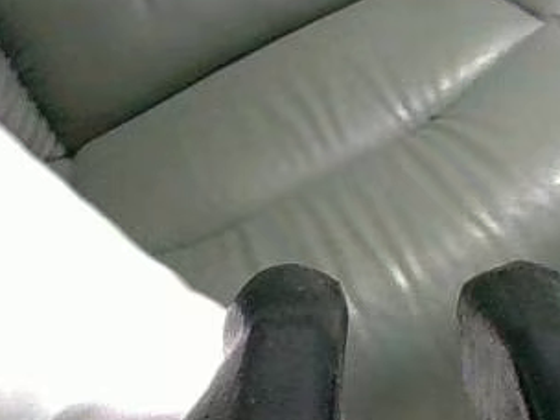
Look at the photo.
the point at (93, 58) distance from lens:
91.9 cm
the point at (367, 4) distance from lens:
90.0 cm
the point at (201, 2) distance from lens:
91.0 cm
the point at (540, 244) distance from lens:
58.4 cm
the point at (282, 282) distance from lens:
9.3 cm
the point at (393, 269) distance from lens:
59.1 cm
